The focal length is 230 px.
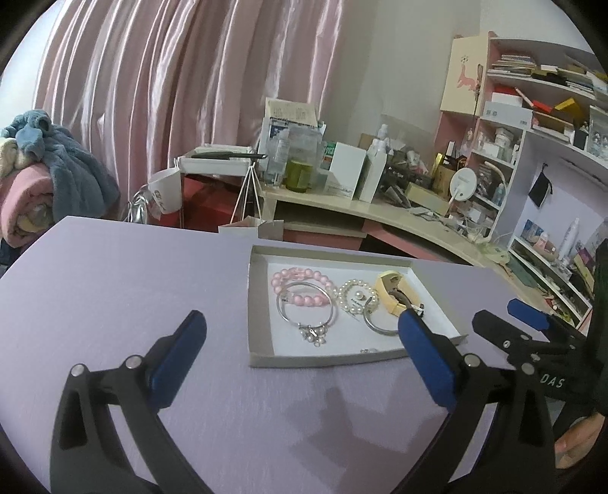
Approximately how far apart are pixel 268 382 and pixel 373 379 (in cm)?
11.1

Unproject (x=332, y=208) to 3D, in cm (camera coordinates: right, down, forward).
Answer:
(9.2, -12.4, 72.4)

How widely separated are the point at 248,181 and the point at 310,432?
600 millimetres

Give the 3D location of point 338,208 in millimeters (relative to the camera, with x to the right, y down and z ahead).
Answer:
(113, -125, 728)

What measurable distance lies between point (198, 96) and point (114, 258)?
83.0 centimetres

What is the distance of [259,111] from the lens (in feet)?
2.851

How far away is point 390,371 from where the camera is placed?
0.223 metres

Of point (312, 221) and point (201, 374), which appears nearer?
point (201, 374)

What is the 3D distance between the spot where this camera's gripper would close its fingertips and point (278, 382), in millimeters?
114

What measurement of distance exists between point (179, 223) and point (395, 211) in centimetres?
76.1

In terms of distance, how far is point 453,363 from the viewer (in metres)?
0.063

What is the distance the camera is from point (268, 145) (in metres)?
0.694

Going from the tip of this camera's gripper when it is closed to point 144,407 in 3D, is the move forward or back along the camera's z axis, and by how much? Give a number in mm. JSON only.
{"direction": "back", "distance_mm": 87}

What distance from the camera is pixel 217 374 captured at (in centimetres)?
18.5

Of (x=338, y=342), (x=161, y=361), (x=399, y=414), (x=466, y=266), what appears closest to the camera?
(x=161, y=361)

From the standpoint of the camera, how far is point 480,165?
86.7 centimetres

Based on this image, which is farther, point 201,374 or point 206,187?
point 206,187

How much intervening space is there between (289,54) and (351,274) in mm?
965

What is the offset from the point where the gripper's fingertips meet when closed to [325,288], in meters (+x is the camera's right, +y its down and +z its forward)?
(0.032, 0.022, 0.194)

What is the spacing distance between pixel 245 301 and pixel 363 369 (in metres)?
0.161

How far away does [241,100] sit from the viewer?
2.665 ft

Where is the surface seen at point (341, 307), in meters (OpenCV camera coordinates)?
(0.051, 0.079, 0.302)

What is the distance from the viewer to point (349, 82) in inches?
34.14

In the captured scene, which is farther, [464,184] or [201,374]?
[464,184]

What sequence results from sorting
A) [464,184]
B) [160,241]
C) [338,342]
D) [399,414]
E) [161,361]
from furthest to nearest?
[464,184], [160,241], [338,342], [399,414], [161,361]

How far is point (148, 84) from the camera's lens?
24.37 inches

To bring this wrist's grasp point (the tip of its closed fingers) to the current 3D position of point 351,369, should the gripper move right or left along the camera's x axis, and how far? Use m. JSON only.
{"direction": "right", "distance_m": 0.052}
